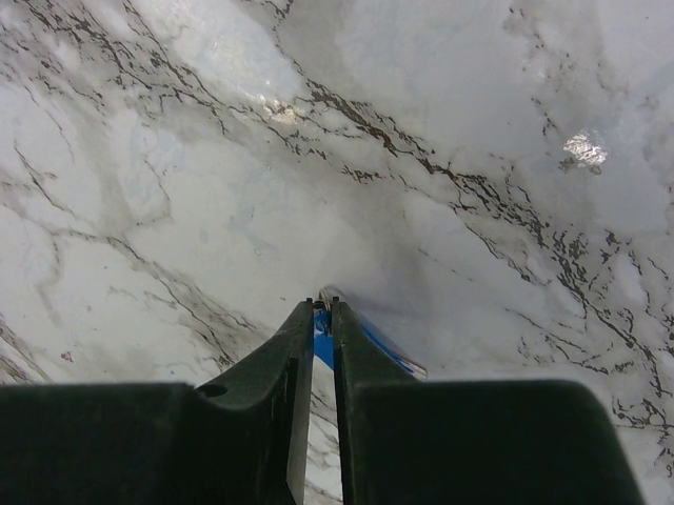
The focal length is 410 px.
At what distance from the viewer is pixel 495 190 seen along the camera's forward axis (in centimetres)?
12.4

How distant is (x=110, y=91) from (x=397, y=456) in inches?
6.14

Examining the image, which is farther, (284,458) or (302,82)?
(302,82)

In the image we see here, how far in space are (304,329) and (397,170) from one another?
0.056m

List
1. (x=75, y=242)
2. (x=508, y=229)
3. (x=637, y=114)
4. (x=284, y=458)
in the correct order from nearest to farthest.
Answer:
1. (x=284, y=458)
2. (x=637, y=114)
3. (x=508, y=229)
4. (x=75, y=242)

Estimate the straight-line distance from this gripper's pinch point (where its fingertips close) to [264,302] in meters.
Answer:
0.028

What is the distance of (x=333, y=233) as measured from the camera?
14.4 cm

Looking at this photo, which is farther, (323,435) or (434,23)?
(323,435)

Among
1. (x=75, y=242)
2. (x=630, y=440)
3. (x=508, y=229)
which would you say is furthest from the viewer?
(x=75, y=242)

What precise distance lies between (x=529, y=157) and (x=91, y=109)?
14.8 centimetres

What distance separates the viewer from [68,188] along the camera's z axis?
0.541 feet

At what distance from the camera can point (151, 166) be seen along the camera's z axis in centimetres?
15.0

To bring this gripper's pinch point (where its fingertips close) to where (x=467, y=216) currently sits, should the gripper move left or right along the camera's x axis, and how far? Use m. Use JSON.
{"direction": "right", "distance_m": 0.046}

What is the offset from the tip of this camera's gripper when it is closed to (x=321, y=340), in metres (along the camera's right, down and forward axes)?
(-0.001, 0.014, 0.013)

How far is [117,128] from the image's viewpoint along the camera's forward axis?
0.483 ft

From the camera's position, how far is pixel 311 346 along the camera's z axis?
0.148 m

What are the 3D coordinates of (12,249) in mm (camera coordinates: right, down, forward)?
(-152, -2, 189)

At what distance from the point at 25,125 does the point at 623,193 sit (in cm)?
20.7

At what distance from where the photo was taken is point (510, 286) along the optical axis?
0.446ft

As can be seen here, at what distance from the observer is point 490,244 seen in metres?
0.131

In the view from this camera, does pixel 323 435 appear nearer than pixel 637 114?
No

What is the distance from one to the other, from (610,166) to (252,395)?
11.0 cm

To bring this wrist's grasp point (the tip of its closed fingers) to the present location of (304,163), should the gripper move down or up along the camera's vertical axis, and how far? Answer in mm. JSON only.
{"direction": "up", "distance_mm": 49}

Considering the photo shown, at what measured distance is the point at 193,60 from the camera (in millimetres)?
129

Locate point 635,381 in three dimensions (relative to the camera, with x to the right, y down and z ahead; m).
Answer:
(0.101, 0.043, 0.139)

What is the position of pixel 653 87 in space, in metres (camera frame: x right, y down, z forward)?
(0.079, -0.042, 0.103)

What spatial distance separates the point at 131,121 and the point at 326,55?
7.5 cm
